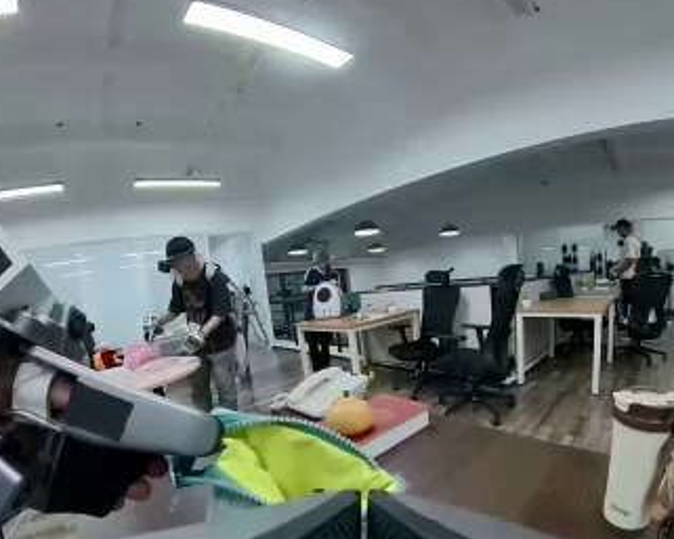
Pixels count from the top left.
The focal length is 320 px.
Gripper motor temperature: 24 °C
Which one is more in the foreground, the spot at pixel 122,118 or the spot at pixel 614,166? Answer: the spot at pixel 122,118
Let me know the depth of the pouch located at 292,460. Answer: around 0.14 m
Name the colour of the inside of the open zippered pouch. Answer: The inside of the pouch is bright yellow-green.
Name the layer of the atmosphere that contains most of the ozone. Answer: The stratosphere
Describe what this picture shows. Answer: It shows an office with desks, chairs and several people standing at tables, while a gripper is held near assorted items on a table in the foreground.
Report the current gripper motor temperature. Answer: 24 °C
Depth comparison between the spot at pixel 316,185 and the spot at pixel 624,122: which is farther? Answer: the spot at pixel 316,185
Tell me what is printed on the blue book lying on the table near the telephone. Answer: The book there is red, not blue.
